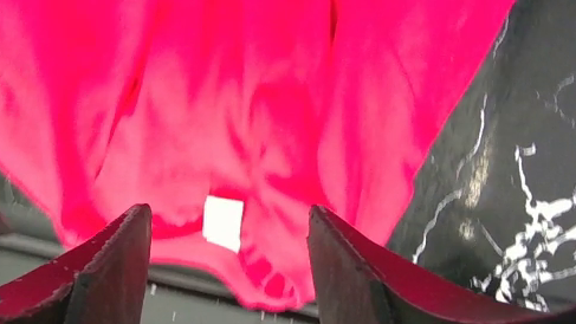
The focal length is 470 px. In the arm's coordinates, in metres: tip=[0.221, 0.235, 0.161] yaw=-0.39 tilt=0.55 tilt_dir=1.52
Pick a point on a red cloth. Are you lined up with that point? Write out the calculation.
Red cloth: pixel (127, 20)
Where the gripper would land: (275, 113)
Gap right in the image ≈ -0.084 m
Gap up in the image ≈ 0.052 m
Image right, in the arm's axes = (cos(yaw), sin(yaw)) = (cos(-0.39), sin(-0.39)) = (0.925, -0.380)
Image up, in the arm's axes = (-sin(yaw), cos(yaw)) = (0.380, 0.925)
Move = gap right * image right + gap up * image up = -0.084 * (0.925, -0.380) + 0.052 * (0.380, 0.925) = (-0.058, 0.080) m
Target = tip + move = (0.221, 0.235) + (-0.058, 0.080) = (0.163, 0.315) m
Distance to move = sqrt((-0.058)^2 + 0.080^2) = 0.099 m
Lined up (within 0.02 m)? 0.099 >= 0.02, so no
